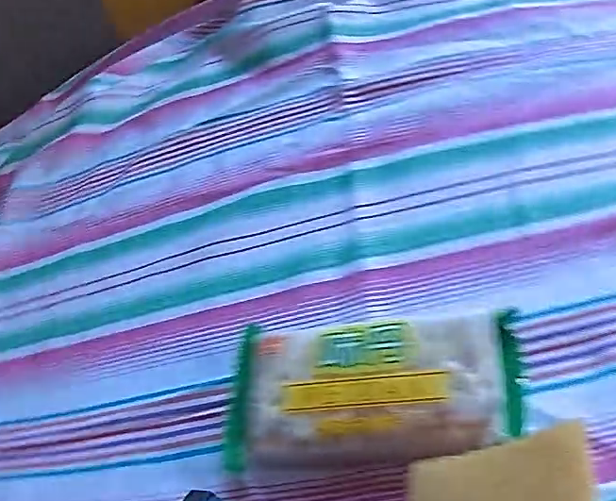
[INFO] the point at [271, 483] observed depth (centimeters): 20.2
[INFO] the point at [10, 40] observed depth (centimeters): 91.8
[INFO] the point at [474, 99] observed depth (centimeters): 29.3
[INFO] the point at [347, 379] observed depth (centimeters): 19.6
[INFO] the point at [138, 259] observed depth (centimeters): 30.6
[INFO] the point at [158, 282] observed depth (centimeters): 28.9
